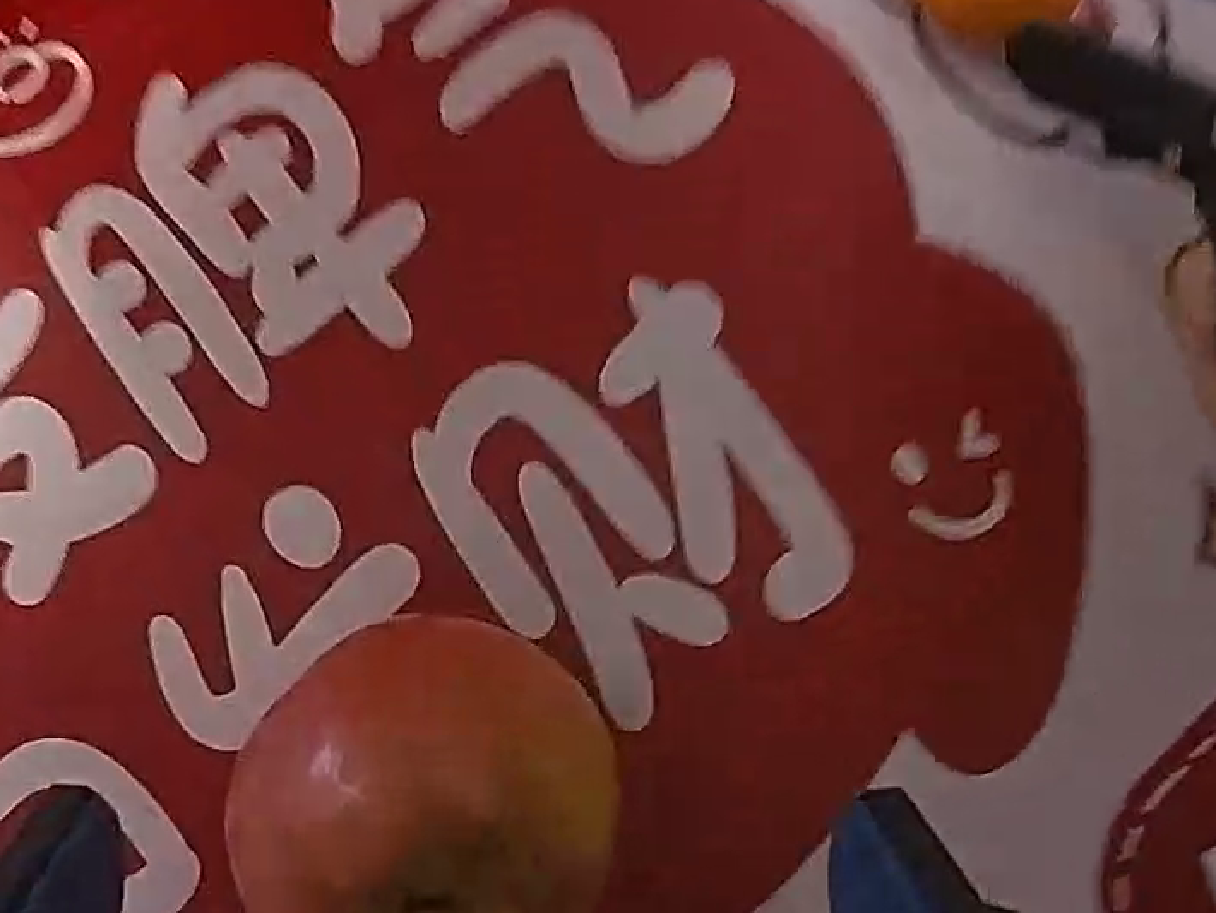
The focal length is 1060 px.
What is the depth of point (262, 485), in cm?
21.2
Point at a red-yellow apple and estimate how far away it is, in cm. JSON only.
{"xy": [423, 800], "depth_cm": 15.1}
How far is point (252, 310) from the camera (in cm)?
21.3
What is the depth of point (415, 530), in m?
0.209
